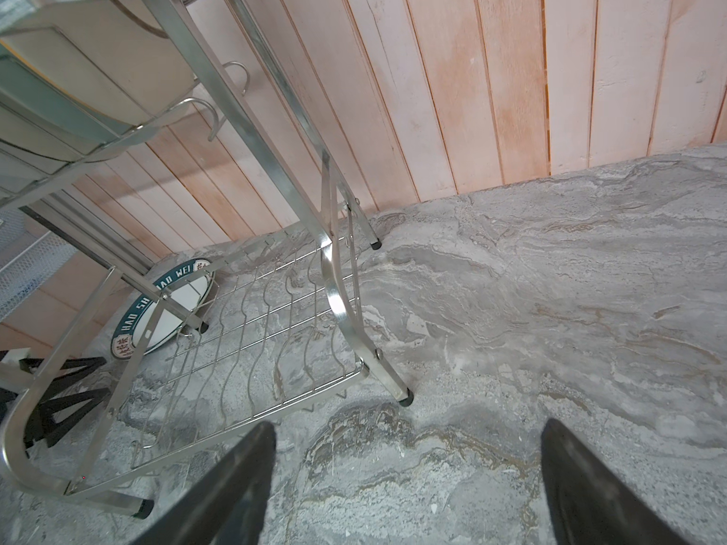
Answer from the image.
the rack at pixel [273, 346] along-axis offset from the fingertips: 28.0 centimetres
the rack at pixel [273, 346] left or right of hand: left
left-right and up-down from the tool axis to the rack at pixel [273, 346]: left 19.4 centimetres / down 21.1 centimetres
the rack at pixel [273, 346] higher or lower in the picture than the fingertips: higher
